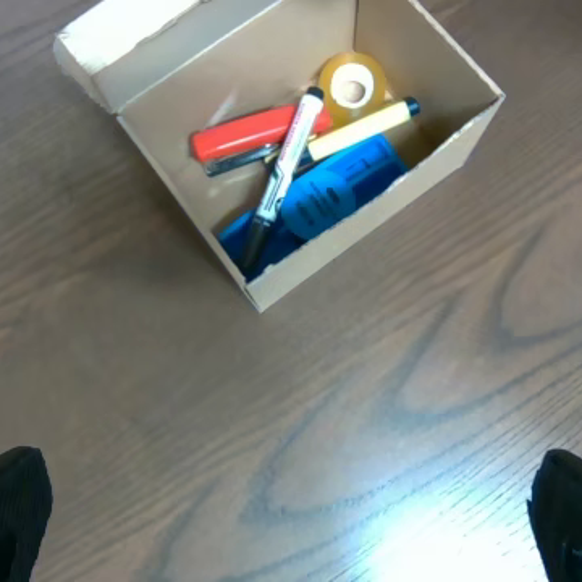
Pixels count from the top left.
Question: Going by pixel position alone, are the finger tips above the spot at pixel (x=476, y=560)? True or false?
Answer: True.

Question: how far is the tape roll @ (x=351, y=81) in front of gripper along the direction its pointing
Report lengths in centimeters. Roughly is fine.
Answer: About 36 cm.

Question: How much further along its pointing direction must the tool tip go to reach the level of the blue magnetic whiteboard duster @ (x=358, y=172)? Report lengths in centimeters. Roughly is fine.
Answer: About 31 cm.

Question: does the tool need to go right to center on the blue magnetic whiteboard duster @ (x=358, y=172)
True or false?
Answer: True.

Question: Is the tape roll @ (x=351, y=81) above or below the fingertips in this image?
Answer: Above.

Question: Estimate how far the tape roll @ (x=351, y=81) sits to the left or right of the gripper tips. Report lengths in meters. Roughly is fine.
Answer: 0.05 m right.

